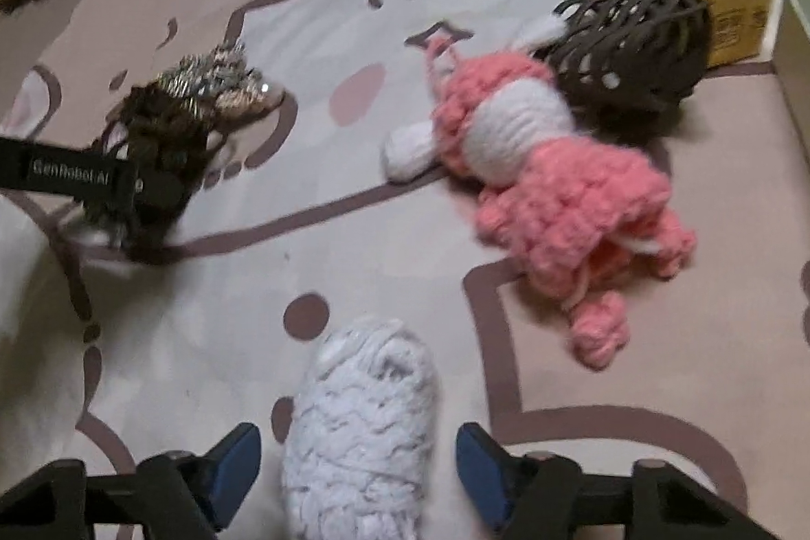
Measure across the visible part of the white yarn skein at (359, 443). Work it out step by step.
Physical size ≈ 3.9 cm
Edges: (289, 433), (428, 454)
Size in pixels = √((428 − 289)² + (454 − 433)²) = 141 px
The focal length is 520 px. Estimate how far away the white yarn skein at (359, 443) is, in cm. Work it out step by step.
Depth = focal length × physical size / size in pixels = 520 × 3.9 / 141 = 14.4 cm
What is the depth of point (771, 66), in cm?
17.7
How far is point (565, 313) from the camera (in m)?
0.174
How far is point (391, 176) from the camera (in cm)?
21.8
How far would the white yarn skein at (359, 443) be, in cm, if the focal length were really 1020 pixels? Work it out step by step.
Depth = focal length × physical size / size in pixels = 1020 × 3.9 / 141 = 28.2 cm
